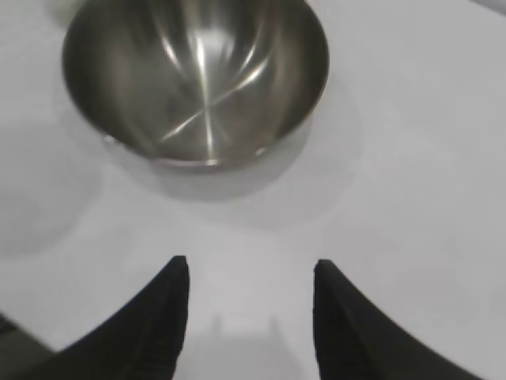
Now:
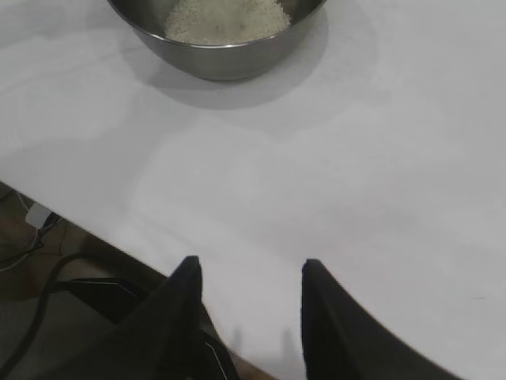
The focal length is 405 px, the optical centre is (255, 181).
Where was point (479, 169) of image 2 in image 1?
[465, 255]
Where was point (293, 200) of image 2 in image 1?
[276, 291]
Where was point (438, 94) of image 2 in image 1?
[425, 170]
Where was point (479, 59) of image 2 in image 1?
[468, 129]
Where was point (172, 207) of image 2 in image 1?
hidden
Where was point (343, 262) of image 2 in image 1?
hidden
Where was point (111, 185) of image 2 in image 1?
[90, 276]
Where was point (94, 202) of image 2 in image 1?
[72, 295]
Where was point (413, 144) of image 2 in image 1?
[399, 227]
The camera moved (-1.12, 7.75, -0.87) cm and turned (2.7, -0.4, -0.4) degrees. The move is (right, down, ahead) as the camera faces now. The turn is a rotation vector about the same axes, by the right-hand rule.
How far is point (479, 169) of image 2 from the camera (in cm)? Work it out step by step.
Same point in image 1: (465, 255)
Lens distortion: small
With the camera's turn undone = (465, 255) rotated by (-2.7, 0.4, 0.4) degrees = (470, 277)
Disparity in y = 277 − 169 = 108 px
Pixels from centre = 277 − 181 = 96 px
Depth = (focal length × move down − pixels from centre × move ahead) / disparity = (405 × 7.75 − 96 × (-0.87)) / 108 = (3138.75 − (-83.52)) / 108 = 3222.27 / 108 = 29.8 cm
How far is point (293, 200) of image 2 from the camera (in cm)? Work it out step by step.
Same point in image 1: (276, 291)
Lens distortion: small
With the camera's turn undone = (276, 291) rotated by (-2.7, 0.4, 0.4) degrees = (278, 312)
Disparity in y = 312 − 200 = 112 px
Pixels from centre = 312 − 181 = 131 px
Depth = (focal length × move down − pixels from centre × move ahead) / disparity = (405 × 7.75 − 131 × (-0.87)) / 112 = (3138.75 − (-113.97)) / 112 = 3252.72 / 112 = 29.0 cm
